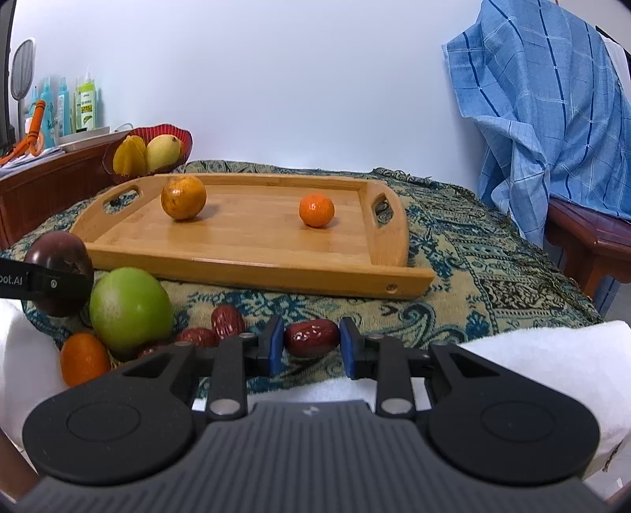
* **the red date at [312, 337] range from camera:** 128 millimetres
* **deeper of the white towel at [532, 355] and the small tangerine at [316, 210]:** the small tangerine
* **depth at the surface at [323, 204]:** 296 millimetres
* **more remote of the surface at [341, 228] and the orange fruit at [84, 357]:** the surface at [341, 228]
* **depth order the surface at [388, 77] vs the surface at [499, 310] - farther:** the surface at [388, 77]
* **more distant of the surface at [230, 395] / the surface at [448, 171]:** the surface at [448, 171]
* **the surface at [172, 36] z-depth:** 603 millimetres
